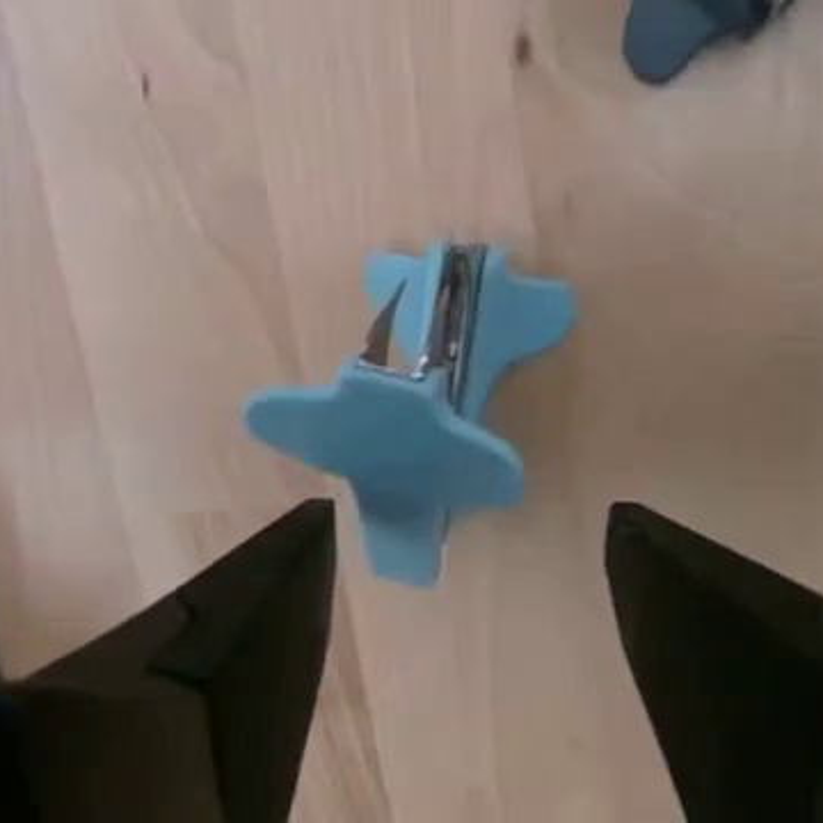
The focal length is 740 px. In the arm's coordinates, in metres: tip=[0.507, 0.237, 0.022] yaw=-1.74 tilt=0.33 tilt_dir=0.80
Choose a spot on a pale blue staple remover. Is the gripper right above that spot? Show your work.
Pale blue staple remover: pixel (414, 424)
Spot straight below the gripper: (512, 489)
Gap right in the image: about -0.006 m
Gap up in the image: about 0.020 m
Image right, in the arm's axes = (cos(yaw), sin(yaw)) = (cos(-1.74), sin(-1.74)) = (-0.168, -0.986)
Image up, in the arm's axes = (-sin(yaw), cos(yaw)) = (0.986, -0.168)
Move = gap right * image right + gap up * image up = -0.006 * (-0.168, -0.986) + 0.020 * (0.986, -0.168) = (0.021, 0.003) m
Goal = tip + move = (0.507, 0.237) + (0.021, 0.003) = (0.528, 0.240) m
Distance to move = sqrt(0.021^2 + 0.003^2) = 0.021 m
Lined up (within 0.02 m)? 0.021 >= 0.02, so no
